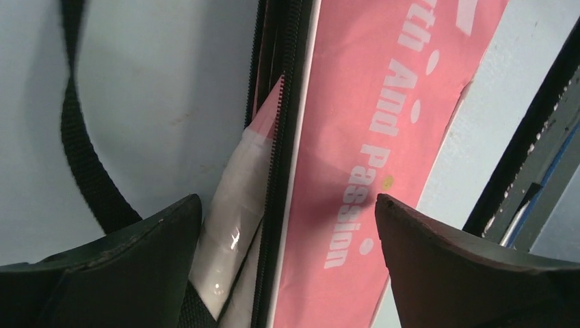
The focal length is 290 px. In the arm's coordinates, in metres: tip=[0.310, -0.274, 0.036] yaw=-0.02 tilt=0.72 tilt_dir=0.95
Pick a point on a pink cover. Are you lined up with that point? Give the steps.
Pink cover: pixel (399, 48)
Where the gripper would land if lowered straight down: (288, 200)
Offset right in the picture ≈ 0.047 m
Offset up in the picture ≈ 0.072 m
Picture right, in the arm's axes = (cos(yaw), sin(yaw)) = (cos(-0.02), sin(-0.02)) = (1.000, -0.020)
Picture up, in the arm's axes = (-sin(yaw), cos(yaw)) = (0.020, 1.000)
Move = offset right × picture right + offset up × picture up = 0.047 × (1.000, -0.020) + 0.072 × (0.020, 1.000) = (0.048, 0.071) m
Goal = tip + move = (0.310, -0.274) + (0.048, 0.071) = (0.358, -0.203) m
Length of the move = √(0.048² + 0.071²) = 0.086 m
Lined up (within 0.02 m)? 0.086 ≥ 0.02, so no
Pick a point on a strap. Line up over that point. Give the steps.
Strap: pixel (115, 214)
Where the gripper would land if lowered straight down: (288, 200)
Offset right in the picture ≈ -0.079 m
Offset up in the picture ≈ -0.001 m
Picture right, in the arm's axes = (cos(yaw), sin(yaw)) = (cos(-0.02), sin(-0.02)) = (1.000, -0.020)
Picture up, in the arm's axes = (-sin(yaw), cos(yaw)) = (0.020, 1.000)
Move = offset right × picture right + offset up × picture up = -0.079 × (1.000, -0.020) + (-0.001) × (0.020, 1.000) = (-0.079, 0.001) m
Goal = tip + move = (0.310, -0.274) + (-0.079, 0.001) = (0.231, -0.273) m
Length of the move = √((-0.079)² + 0.001²) = 0.079 m
Already lined up (within 0.02 m)? 0.079 ≥ 0.02, so no
